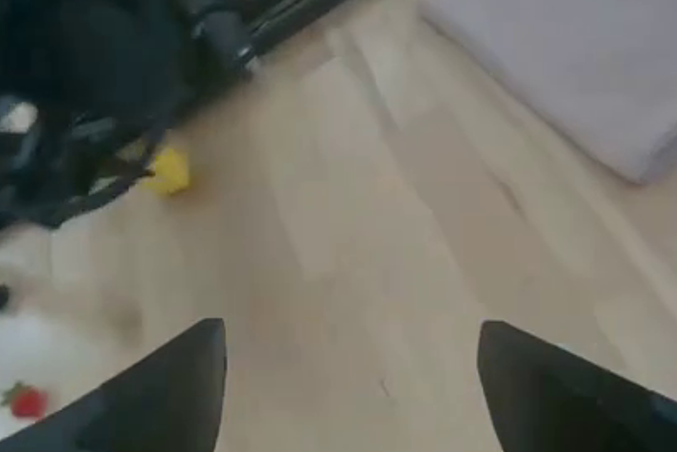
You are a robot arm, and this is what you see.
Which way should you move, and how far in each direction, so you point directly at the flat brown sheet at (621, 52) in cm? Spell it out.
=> right by nineteen centimetres; up by six centimetres
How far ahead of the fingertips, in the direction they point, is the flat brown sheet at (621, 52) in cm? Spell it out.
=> twenty-seven centimetres
